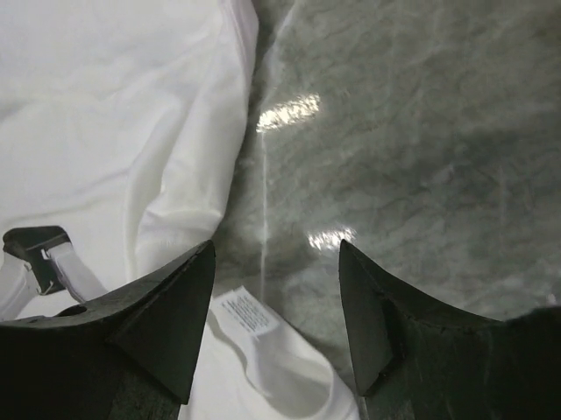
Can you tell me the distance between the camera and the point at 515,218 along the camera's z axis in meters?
0.165

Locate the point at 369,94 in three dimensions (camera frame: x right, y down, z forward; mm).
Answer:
(40, -56, 169)

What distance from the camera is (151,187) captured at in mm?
226

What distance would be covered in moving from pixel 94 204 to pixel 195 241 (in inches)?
4.07

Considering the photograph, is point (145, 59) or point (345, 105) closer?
point (345, 105)

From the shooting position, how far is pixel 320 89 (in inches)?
6.90

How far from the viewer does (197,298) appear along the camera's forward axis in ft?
0.396

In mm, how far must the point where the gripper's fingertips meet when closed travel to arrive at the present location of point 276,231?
59

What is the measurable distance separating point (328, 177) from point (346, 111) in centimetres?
3.6

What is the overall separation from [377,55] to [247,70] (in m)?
0.066

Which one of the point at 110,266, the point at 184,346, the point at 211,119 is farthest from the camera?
the point at 110,266

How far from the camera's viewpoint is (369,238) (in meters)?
0.191

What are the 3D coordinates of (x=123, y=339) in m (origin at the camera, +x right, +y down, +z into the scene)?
(-0.033, 0.026, 0.068)

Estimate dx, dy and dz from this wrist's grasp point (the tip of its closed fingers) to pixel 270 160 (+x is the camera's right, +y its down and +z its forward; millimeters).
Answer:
(-4, -45, 46)

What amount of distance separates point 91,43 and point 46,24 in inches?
1.37

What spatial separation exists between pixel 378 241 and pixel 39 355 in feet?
0.542

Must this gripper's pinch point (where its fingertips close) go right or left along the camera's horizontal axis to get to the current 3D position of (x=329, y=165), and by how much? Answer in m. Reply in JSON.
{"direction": "right", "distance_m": 0.028}

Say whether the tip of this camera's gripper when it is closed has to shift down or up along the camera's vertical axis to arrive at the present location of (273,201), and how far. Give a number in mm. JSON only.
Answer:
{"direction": "up", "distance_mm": 22}

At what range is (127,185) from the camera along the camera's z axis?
0.232 meters

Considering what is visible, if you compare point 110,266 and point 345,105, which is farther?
point 110,266

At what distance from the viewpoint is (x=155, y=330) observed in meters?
0.084

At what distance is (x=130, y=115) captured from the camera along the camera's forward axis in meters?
0.215

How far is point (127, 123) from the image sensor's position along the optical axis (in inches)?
8.55

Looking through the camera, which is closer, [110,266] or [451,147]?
[451,147]

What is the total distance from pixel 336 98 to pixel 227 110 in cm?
6.0

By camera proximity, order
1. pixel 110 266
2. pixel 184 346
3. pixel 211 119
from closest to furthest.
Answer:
1. pixel 184 346
2. pixel 211 119
3. pixel 110 266

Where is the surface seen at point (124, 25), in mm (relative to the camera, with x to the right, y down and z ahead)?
(-94, -106, 197)
